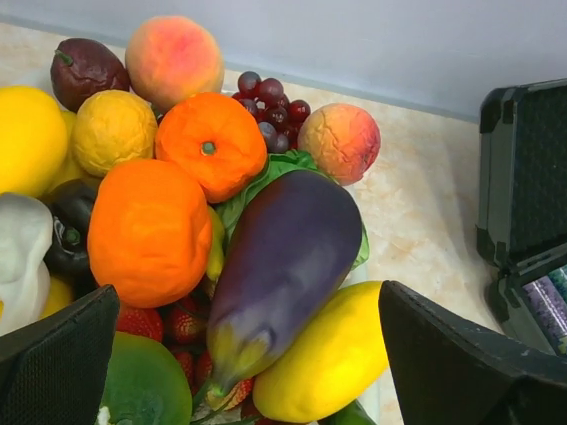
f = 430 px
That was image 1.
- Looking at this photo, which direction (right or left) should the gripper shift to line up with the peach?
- Left
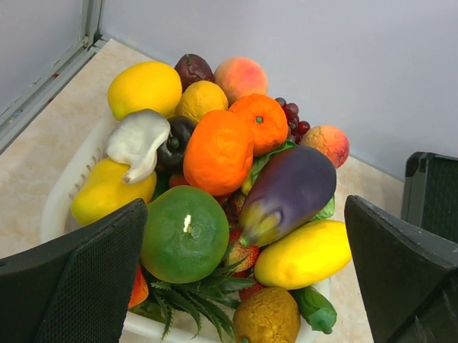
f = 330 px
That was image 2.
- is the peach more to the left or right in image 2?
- Right
